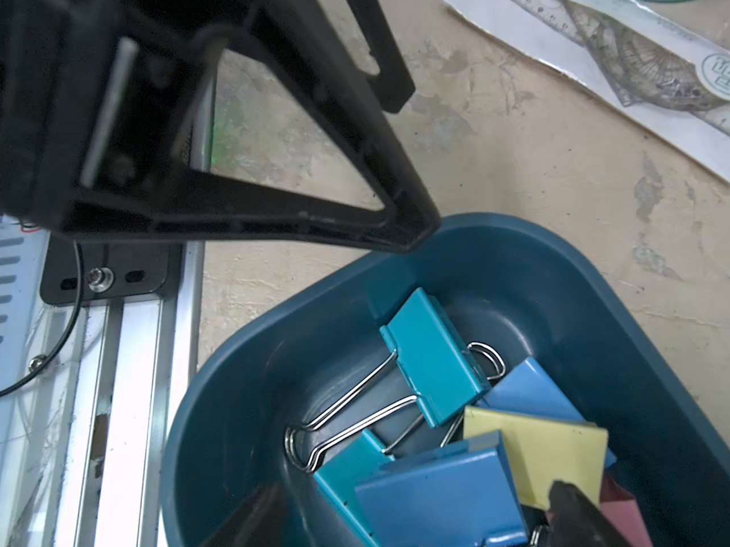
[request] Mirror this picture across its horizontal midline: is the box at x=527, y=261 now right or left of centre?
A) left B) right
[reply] B) right
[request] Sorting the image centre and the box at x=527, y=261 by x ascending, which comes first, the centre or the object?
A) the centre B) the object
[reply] A) the centre
